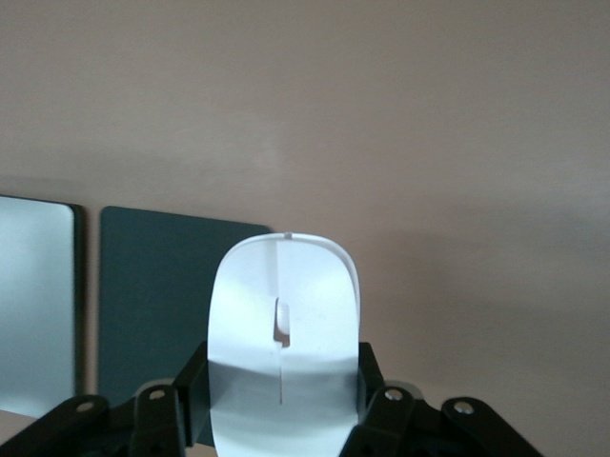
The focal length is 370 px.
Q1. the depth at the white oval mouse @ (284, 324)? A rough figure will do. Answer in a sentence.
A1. The white oval mouse @ (284, 324) lies at roughly 14 centimetres from the camera.

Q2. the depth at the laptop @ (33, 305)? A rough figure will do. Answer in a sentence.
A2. The laptop @ (33, 305) lies at roughly 34 centimetres from the camera.

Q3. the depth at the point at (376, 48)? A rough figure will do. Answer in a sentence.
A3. The point at (376, 48) lies at roughly 26 centimetres from the camera.

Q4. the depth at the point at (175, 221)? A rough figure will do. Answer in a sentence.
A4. The point at (175, 221) lies at roughly 31 centimetres from the camera.

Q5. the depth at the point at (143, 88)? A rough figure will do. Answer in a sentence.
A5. The point at (143, 88) lies at roughly 30 centimetres from the camera.

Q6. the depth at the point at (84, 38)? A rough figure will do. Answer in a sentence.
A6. The point at (84, 38) lies at roughly 30 centimetres from the camera.

